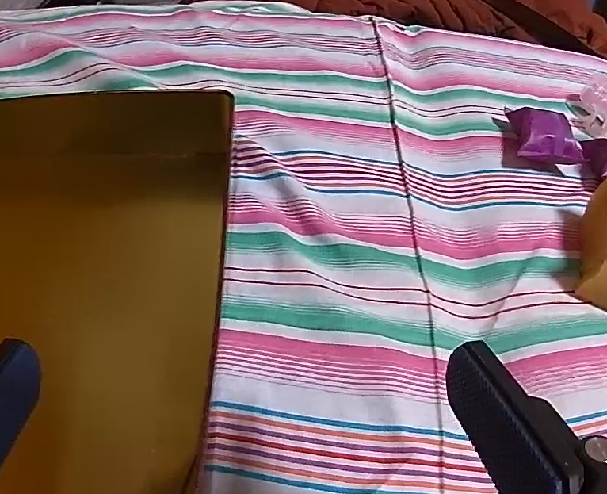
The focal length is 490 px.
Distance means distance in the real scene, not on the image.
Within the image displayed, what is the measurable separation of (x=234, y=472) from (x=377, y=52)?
356 millimetres

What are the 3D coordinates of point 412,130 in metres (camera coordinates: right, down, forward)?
(0.080, -0.083, 0.342)

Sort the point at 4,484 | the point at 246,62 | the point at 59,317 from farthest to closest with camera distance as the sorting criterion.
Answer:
the point at 246,62 → the point at 59,317 → the point at 4,484

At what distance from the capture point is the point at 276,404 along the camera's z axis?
20.8 centimetres

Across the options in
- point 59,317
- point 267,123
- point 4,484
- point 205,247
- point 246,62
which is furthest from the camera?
point 246,62

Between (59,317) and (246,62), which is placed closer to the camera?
(59,317)

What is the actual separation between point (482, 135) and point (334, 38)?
17.1 centimetres

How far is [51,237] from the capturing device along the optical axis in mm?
262

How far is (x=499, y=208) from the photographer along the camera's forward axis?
0.294 m

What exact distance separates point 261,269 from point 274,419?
3.22 inches

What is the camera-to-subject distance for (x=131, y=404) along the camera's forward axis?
205 mm

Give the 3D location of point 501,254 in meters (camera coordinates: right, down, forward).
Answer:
(0.117, 0.006, 0.272)

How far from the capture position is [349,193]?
292 mm

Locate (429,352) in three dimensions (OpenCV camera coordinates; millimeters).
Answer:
(62, 51, 228)

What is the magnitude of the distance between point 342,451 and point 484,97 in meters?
0.306

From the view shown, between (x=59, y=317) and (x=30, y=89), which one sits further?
(x=30, y=89)

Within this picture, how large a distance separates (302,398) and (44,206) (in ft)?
0.652

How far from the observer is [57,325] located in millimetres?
227

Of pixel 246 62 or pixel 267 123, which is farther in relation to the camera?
pixel 246 62

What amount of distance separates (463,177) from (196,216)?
0.578 ft

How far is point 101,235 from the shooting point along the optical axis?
0.875 ft

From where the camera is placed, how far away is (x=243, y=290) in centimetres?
24.7

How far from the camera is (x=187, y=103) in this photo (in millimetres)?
279
